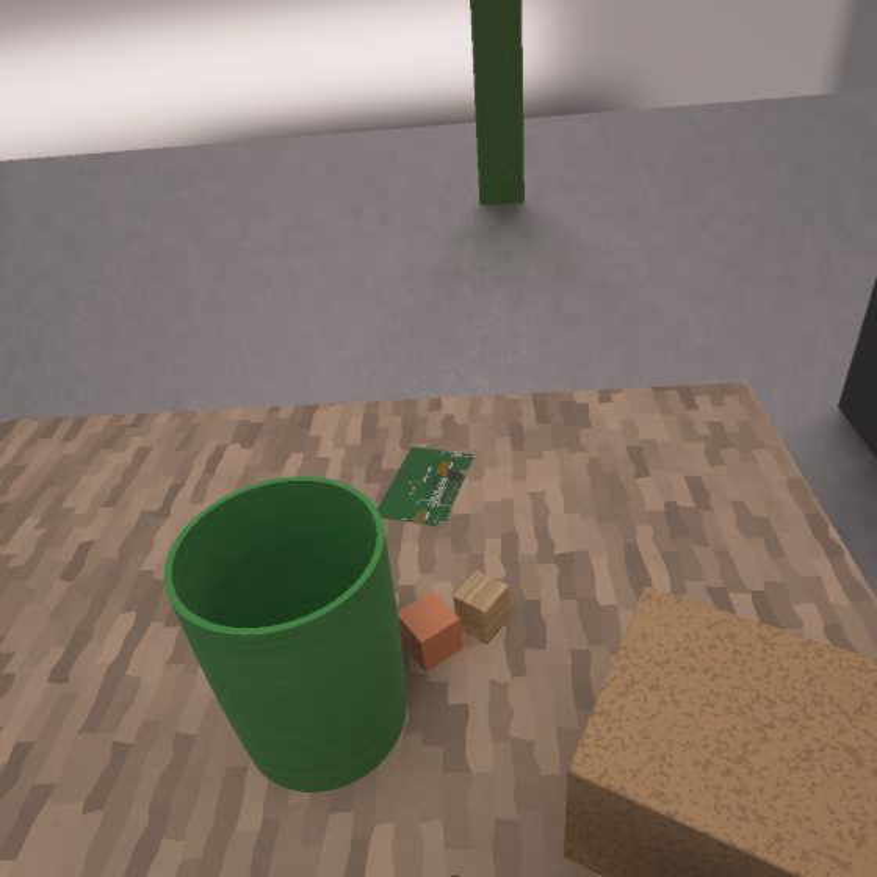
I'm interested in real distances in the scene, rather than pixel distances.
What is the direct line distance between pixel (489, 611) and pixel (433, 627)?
34 mm
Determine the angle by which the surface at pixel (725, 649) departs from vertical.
90°
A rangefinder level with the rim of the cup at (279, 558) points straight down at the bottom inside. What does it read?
126 mm
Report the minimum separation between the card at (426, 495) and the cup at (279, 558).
111 mm
